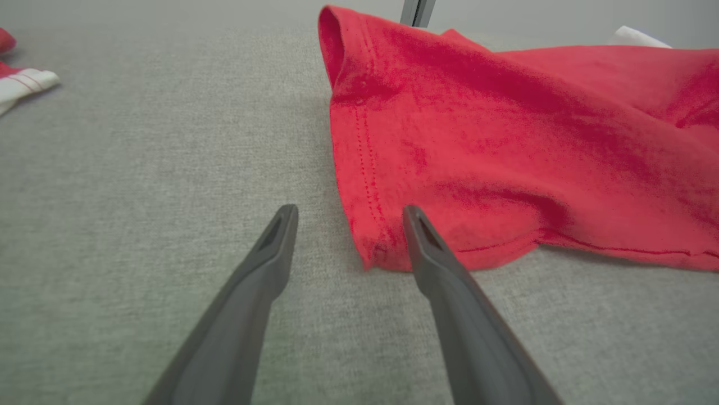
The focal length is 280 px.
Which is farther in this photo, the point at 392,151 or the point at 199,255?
the point at 392,151

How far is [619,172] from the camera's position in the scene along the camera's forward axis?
0.440 ft

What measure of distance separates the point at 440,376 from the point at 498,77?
0.441 feet

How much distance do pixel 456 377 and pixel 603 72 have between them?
0.659 feet

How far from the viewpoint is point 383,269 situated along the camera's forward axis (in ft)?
0.378

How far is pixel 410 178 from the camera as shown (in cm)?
12.6

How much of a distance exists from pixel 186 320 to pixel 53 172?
0.107 m

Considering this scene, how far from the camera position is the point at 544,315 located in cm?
11.1

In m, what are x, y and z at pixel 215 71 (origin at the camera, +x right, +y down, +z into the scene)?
(-0.099, -0.086, 0.191)

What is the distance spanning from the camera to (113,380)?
85mm

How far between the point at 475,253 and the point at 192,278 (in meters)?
0.114

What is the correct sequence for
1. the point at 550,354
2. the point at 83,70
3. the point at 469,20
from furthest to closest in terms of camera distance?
the point at 469,20
the point at 83,70
the point at 550,354

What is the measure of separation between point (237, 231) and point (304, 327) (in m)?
0.049

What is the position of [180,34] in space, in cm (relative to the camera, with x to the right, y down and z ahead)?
(-15.0, -13.7, 22.9)

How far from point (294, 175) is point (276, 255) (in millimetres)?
65

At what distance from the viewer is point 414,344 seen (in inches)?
3.97

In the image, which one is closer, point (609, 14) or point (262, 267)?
point (262, 267)

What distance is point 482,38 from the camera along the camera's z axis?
278 mm

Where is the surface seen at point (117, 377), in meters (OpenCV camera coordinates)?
(-0.078, 0.059, 0.086)

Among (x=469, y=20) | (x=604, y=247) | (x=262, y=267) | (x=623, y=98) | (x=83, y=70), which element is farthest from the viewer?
(x=469, y=20)

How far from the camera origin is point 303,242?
0.118m

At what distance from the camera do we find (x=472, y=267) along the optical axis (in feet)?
0.386

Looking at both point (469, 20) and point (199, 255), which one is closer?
point (199, 255)
